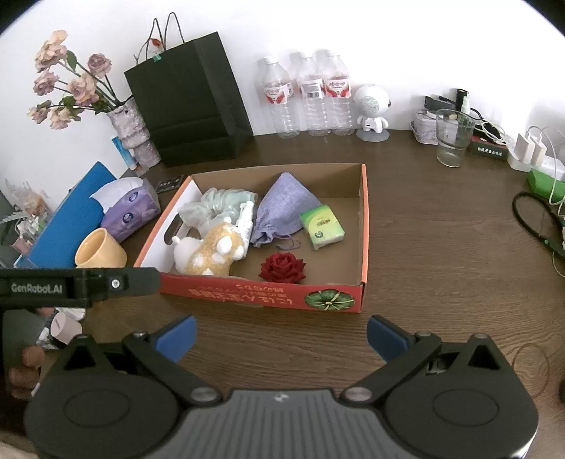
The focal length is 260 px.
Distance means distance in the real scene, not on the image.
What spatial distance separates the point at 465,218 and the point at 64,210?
2.638ft

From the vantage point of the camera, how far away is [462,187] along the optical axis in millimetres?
420

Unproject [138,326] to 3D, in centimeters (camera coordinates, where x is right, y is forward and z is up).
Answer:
(-24.2, 38.4, -11.9)

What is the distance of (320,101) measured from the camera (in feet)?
1.800

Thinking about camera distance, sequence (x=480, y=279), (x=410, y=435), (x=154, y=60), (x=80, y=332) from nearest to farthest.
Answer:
(x=410, y=435) → (x=480, y=279) → (x=80, y=332) → (x=154, y=60)

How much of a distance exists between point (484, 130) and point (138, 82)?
2.872 ft

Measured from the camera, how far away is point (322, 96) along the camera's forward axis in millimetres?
532

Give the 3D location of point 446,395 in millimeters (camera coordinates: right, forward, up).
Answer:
(40, 49, -34)

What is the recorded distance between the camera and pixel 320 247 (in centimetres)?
39.9

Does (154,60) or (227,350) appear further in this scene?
(154,60)

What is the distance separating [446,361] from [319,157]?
1.811 ft

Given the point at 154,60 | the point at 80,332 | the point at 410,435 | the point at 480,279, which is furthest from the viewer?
the point at 154,60

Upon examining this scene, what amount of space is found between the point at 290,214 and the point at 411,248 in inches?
7.78

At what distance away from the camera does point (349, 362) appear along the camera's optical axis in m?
0.289

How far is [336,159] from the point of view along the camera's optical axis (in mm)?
546

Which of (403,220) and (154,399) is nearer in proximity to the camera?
(154,399)

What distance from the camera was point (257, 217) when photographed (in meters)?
0.413

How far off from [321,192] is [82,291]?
16.18 inches

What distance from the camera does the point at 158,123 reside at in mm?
590

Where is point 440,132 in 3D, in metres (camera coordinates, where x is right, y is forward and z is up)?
(0.322, 0.422, 0.250)

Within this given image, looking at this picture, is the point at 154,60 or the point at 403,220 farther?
the point at 154,60

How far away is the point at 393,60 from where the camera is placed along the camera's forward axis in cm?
44.7

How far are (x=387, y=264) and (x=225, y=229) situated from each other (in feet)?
0.764
